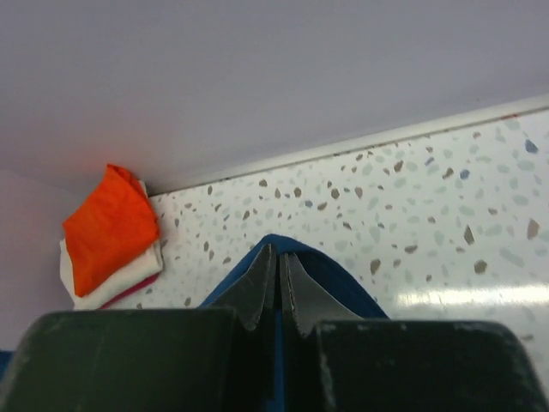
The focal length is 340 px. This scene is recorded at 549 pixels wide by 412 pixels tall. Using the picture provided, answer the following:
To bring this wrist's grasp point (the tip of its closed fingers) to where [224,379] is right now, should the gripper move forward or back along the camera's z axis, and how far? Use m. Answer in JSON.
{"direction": "back", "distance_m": 0.113}

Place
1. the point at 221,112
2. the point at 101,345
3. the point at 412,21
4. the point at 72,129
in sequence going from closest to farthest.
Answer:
1. the point at 101,345
2. the point at 412,21
3. the point at 221,112
4. the point at 72,129

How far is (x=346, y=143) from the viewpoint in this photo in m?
0.60

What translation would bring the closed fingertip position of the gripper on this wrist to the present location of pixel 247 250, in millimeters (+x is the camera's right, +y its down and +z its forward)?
(-61, 54, 475)

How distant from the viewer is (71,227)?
0.77 m

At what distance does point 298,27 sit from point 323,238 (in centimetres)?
31.7

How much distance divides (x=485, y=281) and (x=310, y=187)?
0.988 ft

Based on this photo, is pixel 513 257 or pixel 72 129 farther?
pixel 72 129

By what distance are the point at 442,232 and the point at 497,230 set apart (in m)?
0.07

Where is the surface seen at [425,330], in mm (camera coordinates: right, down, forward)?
(14, 12, 32)

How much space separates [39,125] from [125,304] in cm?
38.8

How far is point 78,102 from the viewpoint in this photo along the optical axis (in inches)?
20.28

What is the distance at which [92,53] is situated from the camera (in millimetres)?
423

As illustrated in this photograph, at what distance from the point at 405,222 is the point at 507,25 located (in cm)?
27.3

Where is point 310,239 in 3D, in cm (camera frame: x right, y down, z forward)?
(4.9, 4.8, 57.4)

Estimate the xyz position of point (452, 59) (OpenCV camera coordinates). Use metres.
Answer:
(0.221, -0.196, 0.430)

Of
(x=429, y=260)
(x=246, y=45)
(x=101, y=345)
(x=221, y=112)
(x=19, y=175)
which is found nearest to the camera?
(x=101, y=345)

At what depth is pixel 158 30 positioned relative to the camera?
15.32 inches

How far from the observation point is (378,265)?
20.19 inches

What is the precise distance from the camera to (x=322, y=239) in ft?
1.85

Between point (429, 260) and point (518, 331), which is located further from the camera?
point (429, 260)

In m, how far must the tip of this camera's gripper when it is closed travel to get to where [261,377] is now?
0.09

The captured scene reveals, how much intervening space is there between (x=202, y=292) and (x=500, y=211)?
513mm

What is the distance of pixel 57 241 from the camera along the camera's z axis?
0.82 meters

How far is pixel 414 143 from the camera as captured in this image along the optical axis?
539mm

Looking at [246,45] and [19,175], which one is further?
[19,175]

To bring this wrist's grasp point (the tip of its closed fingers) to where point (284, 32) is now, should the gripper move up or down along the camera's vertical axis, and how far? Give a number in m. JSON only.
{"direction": "up", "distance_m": 0.227}
